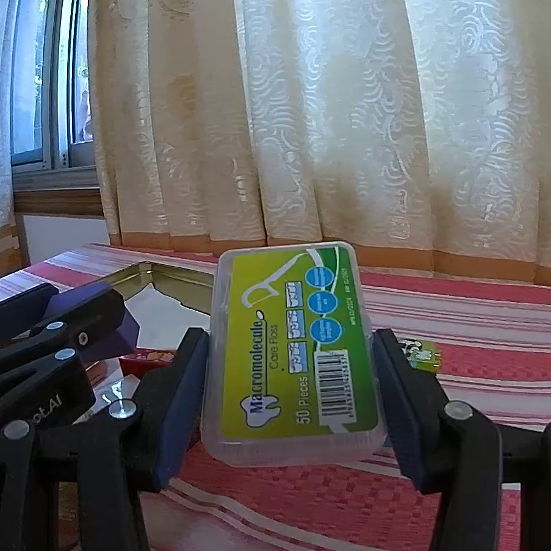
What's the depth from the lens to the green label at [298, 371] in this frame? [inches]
4.1 in
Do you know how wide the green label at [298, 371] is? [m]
0.043 m
